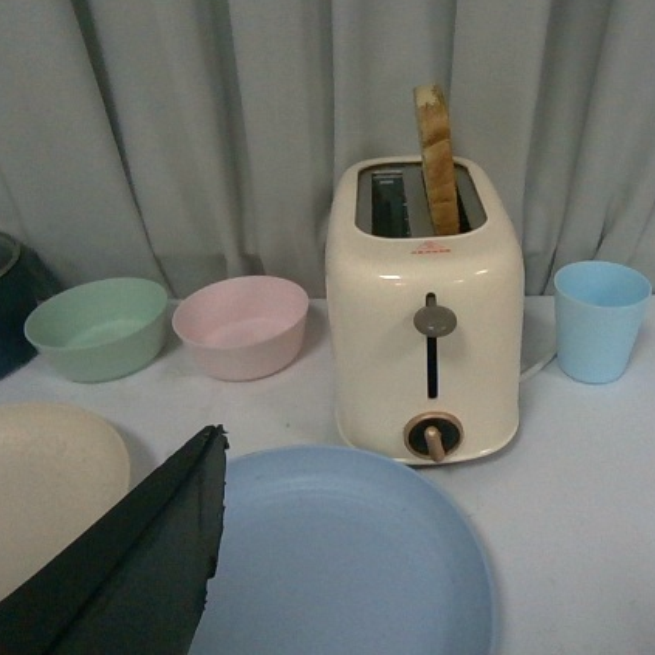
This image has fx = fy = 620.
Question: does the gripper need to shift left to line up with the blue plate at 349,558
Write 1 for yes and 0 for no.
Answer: 1

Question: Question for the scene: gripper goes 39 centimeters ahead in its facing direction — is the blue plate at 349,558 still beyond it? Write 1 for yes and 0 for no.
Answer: 0

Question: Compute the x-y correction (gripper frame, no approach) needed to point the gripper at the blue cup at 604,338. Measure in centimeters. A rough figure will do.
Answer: Right: 15 centimeters, then down: 20 centimeters.

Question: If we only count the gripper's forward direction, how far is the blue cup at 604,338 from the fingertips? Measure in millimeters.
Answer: 321 millimeters.

